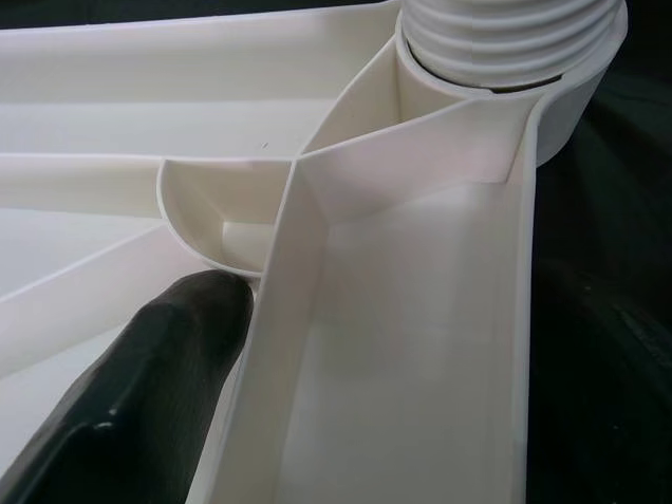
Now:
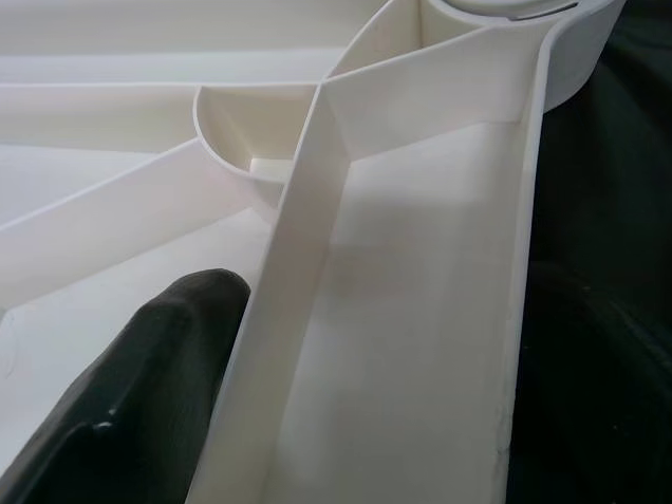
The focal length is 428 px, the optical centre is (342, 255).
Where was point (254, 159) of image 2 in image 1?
[226, 222]
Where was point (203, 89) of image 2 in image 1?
[167, 163]
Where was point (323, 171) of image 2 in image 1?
[303, 246]
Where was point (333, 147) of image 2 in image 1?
[312, 217]
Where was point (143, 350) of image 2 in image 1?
on the gripper
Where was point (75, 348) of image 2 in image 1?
hidden
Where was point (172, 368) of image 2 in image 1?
on the gripper
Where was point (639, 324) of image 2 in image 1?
on the gripper
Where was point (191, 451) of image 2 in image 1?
on the gripper
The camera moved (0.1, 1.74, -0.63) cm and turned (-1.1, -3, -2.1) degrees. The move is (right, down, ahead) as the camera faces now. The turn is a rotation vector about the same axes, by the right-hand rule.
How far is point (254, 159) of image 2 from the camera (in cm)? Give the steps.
Match in image 1: (226, 222)
Lens distortion: small
With the camera's turn undone = (226, 222) rotated by (1.1, 3, 2.1) degrees = (251, 210)
Parallax in y = 210 - 159 = 51 px
Pixels from centre = 210 - 255 = -45 px
Depth = (focal length × move down - pixels from centre × move ahead) / parallax = (428 × 1.74 - (-45) × (-0.63)) / 51 = (744.72 - 28.35) / 51 = 716.37 / 51 = 14.0 cm
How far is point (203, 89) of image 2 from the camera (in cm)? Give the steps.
Match in image 1: (167, 163)
Lens distortion: small
With the camera's turn undone = (167, 163) rotated by (1.1, 3, 2.1) degrees = (195, 150)
Parallax in y = 150 - 89 = 61 px
Pixels from centre = 150 - 255 = -105 px
Depth = (focal length × move down - pixels from centre × move ahead) / parallax = (428 × 1.74 - (-105) × (-0.63)) / 61 = (744.72 - 66.15) / 61 = 678.57 / 61 = 11.1 cm
